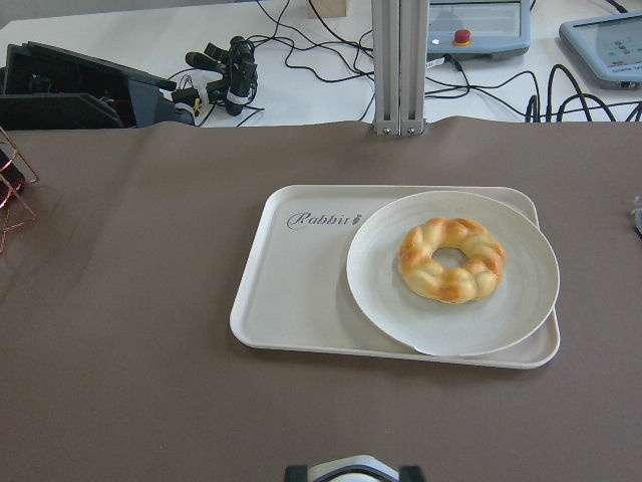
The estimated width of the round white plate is 19.7 centimetres.
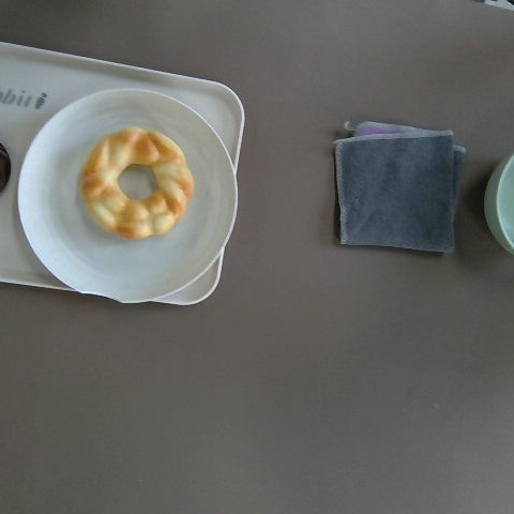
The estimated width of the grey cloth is 13.1 centimetres.
